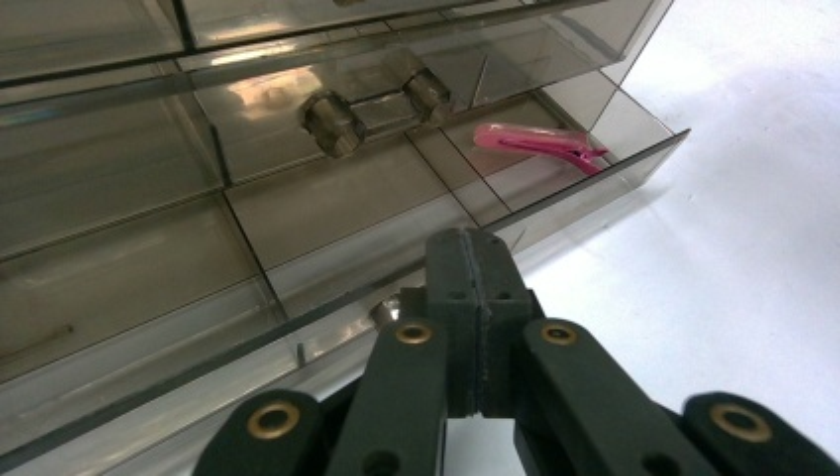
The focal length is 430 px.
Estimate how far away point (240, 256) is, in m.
0.125
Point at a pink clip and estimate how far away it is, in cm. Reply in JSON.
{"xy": [539, 145], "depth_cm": 18.0}
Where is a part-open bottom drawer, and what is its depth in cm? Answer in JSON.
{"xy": [397, 213], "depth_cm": 15.6}
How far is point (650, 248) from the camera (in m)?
0.164
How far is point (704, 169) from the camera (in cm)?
19.8
